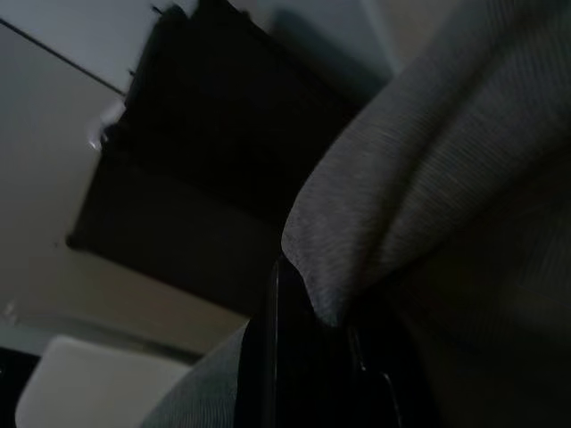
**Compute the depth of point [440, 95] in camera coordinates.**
Close to 7.0 cm.

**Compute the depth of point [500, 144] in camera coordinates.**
Close to 6.8 cm.

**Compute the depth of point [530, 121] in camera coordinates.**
Close to 6.6 cm.

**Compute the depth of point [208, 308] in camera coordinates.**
Close to 91.2 cm.

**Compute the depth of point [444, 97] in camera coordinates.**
Close to 7.0 cm.

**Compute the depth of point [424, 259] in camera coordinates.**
Close to 7.5 cm.

